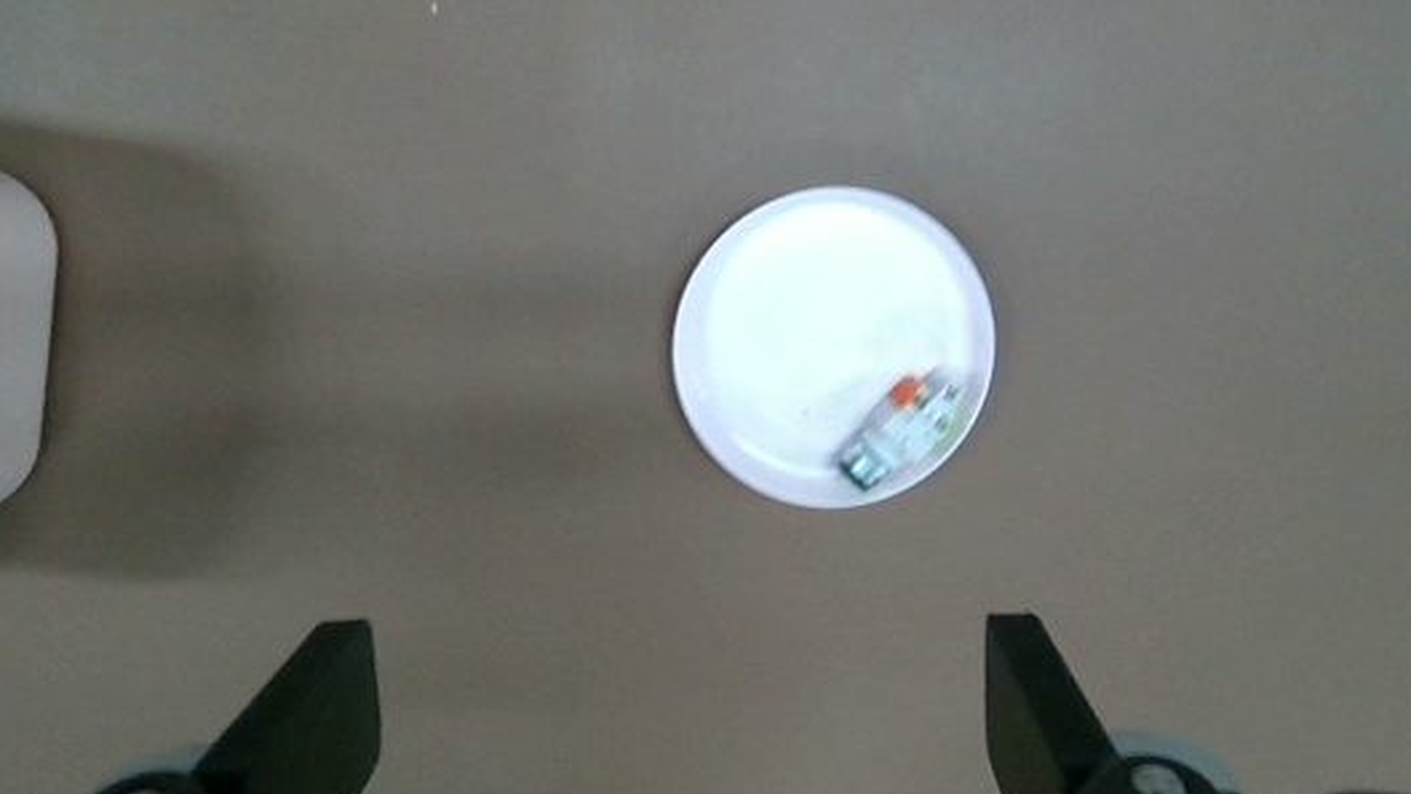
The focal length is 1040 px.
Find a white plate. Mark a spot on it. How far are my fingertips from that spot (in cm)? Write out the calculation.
Where the fingertips would meet: at (681, 637), depth ≈ 16.4 cm
White plate: at (835, 295), depth ≈ 60.4 cm
Forward = object depth - fingertip depth = 60.4 - 16.4 = 44.0 cm
Right of the fingertips ≈ 6.1 cm
Down from the fingertips ≈ -4.0 cm
Distance = √(forward² + right² + down²) = √(44.0² + 6.1² + (-4.0)²) = 44.6 cm
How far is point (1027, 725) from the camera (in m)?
0.12
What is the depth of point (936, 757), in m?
0.64
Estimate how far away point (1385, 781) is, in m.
0.65
